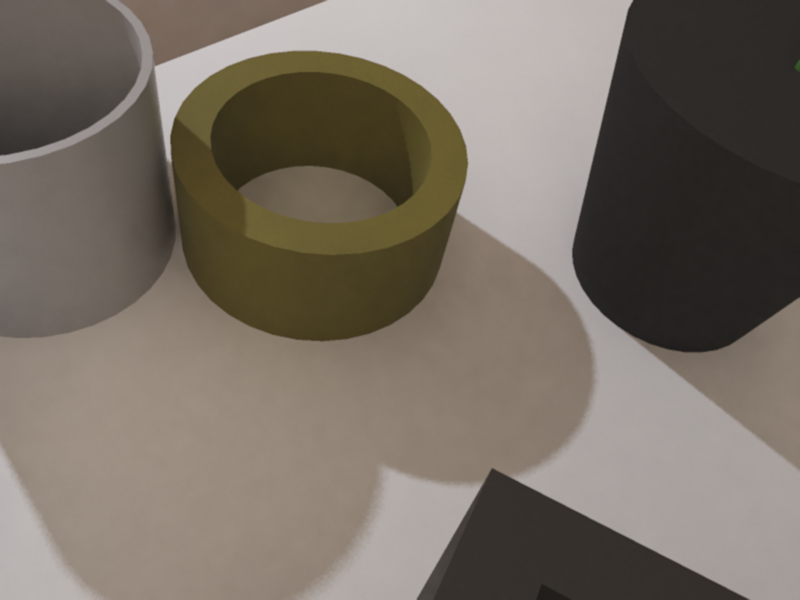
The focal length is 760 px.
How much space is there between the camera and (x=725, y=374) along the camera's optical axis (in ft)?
0.944

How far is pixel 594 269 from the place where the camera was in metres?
0.287

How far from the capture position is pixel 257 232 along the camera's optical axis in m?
0.233

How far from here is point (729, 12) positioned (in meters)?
0.249

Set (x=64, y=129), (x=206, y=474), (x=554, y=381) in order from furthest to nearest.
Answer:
(x=64, y=129) > (x=554, y=381) > (x=206, y=474)

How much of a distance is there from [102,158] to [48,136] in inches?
3.98

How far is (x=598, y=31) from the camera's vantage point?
41.7 cm

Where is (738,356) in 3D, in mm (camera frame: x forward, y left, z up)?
(294, -131, -22)

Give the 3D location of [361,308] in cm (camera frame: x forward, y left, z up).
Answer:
(25.9, 1.3, -0.3)

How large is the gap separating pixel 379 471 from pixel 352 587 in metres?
0.037

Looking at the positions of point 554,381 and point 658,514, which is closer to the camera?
point 658,514

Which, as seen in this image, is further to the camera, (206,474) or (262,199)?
(262,199)

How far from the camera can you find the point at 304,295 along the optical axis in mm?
248

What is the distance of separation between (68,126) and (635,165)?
0.211 metres

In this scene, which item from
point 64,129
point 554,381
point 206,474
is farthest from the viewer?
point 64,129

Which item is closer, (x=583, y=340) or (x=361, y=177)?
(x=583, y=340)

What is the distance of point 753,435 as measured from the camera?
27.3 cm

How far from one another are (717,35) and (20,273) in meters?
0.227

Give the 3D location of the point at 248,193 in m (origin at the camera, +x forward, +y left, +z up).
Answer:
(0.307, 0.061, 0.043)

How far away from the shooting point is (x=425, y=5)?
0.408 meters

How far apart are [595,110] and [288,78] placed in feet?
0.544

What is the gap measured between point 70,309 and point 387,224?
0.353 ft

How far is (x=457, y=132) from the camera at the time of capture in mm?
275
